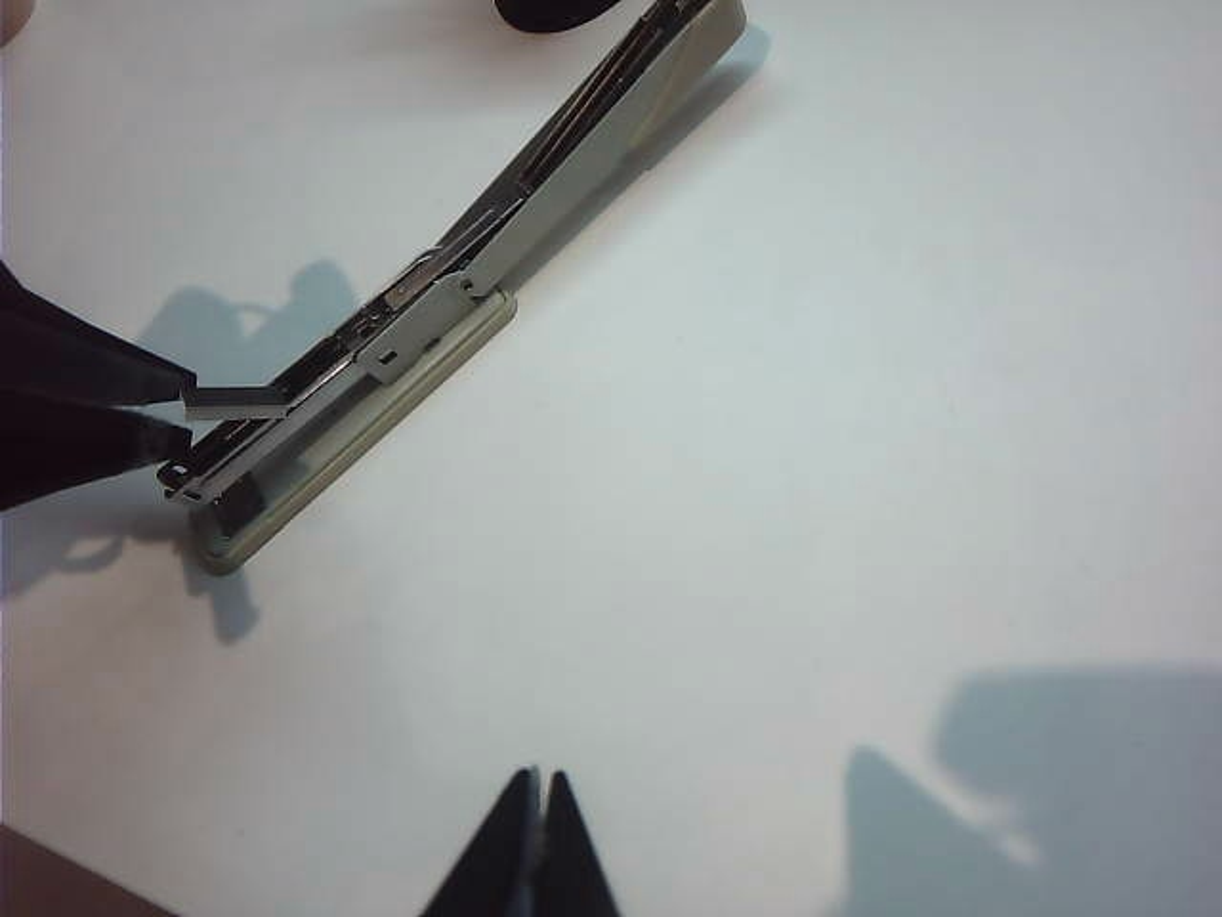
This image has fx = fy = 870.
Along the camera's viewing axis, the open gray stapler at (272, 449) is 13 inches out.
